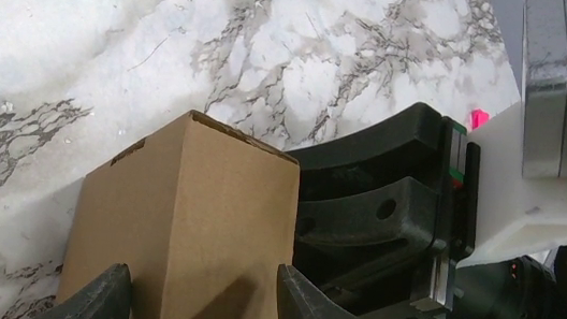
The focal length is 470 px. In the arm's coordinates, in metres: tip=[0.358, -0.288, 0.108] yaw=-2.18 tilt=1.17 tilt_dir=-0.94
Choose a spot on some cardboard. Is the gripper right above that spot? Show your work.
Cardboard: pixel (188, 207)
Spot straight below the gripper: (89, 283)
Gap right in the picture ≈ -0.009 m (measured in the arm's xy plane; from this camera angle, the point appears right of the landing spot)
Gap up in the picture ≈ 0.020 m
Picture right, in the arm's axes = (cos(yaw), sin(yaw)) = (cos(-2.18), sin(-2.18)) = (-0.572, -0.820)
Picture up, in the arm's axes = (-sin(yaw), cos(yaw)) = (0.820, -0.572)
Move = gap right * picture right + gap up * picture up = -0.009 * (-0.572, -0.820) + 0.020 * (0.820, -0.572) = (0.022, -0.004) m
Goal = tip + move = (0.358, -0.288) + (0.022, -0.004) = (0.380, -0.292) m
Length of the move = sqrt(0.022^2 + (-0.004)^2) = 0.022 m
Lined up (within 0.02 m)? 0.022 >= 0.02, so no
